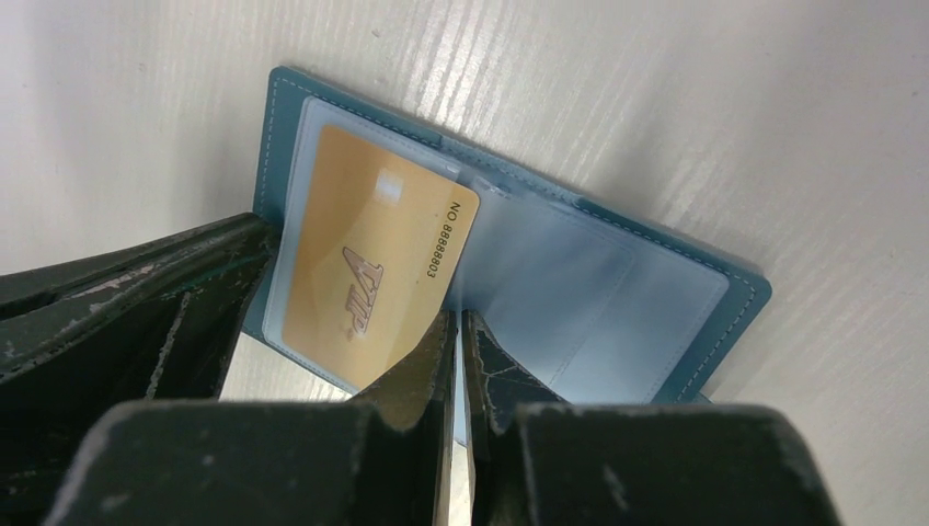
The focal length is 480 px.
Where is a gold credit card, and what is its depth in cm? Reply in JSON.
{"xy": [388, 216], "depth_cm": 14.5}
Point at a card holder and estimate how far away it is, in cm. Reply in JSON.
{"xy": [617, 309], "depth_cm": 14.0}
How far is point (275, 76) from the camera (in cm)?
14.4
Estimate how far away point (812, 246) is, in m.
0.12
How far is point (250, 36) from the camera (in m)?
0.14
